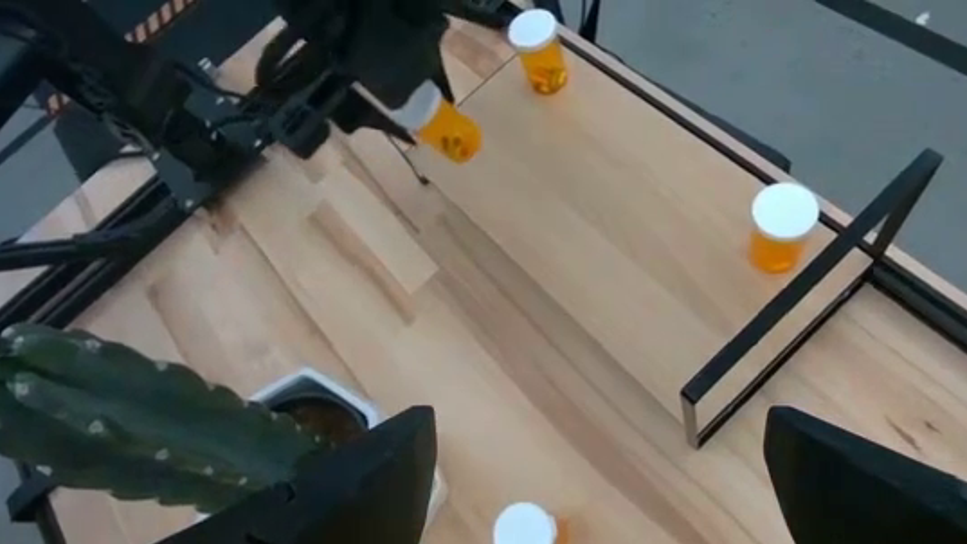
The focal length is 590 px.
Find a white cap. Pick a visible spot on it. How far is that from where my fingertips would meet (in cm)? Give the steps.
Where the fingertips would meet: at (606, 427), depth ≈ 10.9 cm
White cap: at (786, 208), depth ≈ 41.0 cm
Forward = object depth - fingertip depth = 41.0 - 10.9 = 30.1 cm
Right of the fingertips ≈ 15.6 cm
Down from the fingertips ≈ -10.3 cm
Total distance = sqrt(forward^2 + right^2 + down^2) = sqrt(30.1^2 + 15.6^2 + (-10.3)^2) = 35.4 cm
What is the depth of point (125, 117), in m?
0.572
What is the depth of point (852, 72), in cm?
152.5
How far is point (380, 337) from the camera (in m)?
0.585
